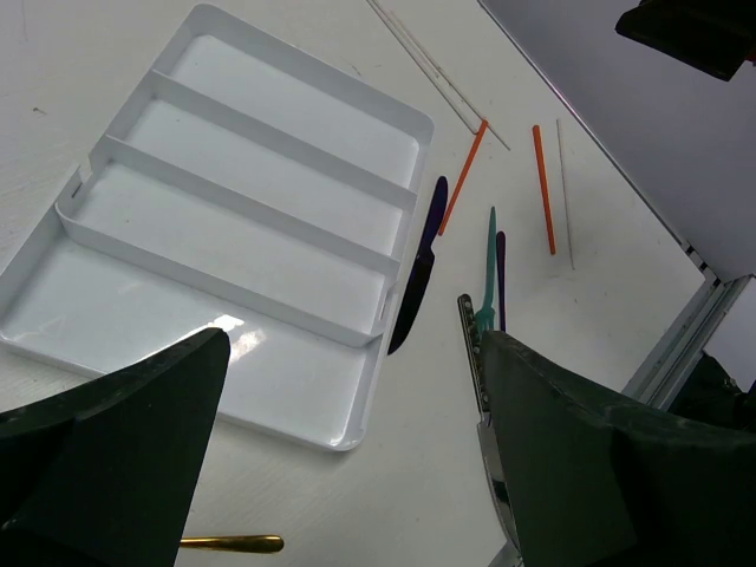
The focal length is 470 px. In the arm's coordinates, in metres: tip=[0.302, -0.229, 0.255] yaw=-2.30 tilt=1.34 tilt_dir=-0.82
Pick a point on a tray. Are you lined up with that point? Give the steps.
Tray: at (236, 213)
Going straight down, the gripper lands at: (246, 434)
Offset right in the image: about -0.031 m
Offset up in the image: about 0.185 m
Image right, in the arm's axes = (cos(yaw), sin(yaw)) = (cos(-2.30), sin(-2.30)) = (-0.666, -0.746)
Image up, in the arm's axes = (-sin(yaw), cos(yaw)) = (0.746, -0.666)
Move = offset right * image right + offset up * image up = -0.031 * (-0.666, -0.746) + 0.185 * (0.746, -0.666) = (0.159, -0.100) m
New position = tip + move = (0.302, -0.229) + (0.159, -0.100) = (0.461, -0.329) m
Length of the move = sqrt(0.159^2 + (-0.100)^2) = 0.188 m
Lined up (within 0.02 m)? 0.188 >= 0.02, so no
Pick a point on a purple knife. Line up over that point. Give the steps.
Purple knife: at (419, 278)
Going straight down, the gripper lands at: (246, 434)
Offset right in the image: about 0.149 m
Offset up in the image: about 0.156 m
Image right, in the arm's axes = (cos(yaw), sin(yaw)) = (cos(-2.30), sin(-2.30)) = (-0.666, -0.746)
Image up, in the arm's axes = (-sin(yaw), cos(yaw)) = (0.746, -0.666)
Move = offset right * image right + offset up * image up = 0.149 * (-0.666, -0.746) + 0.156 * (0.746, -0.666) = (0.017, -0.215) m
New position = tip + move = (0.302, -0.229) + (0.017, -0.215) = (0.319, -0.444) m
Length of the move = sqrt(0.017^2 + (-0.215)^2) = 0.216 m
Lined up before moving (within 0.02 m)? 0.216 >= 0.02, so no
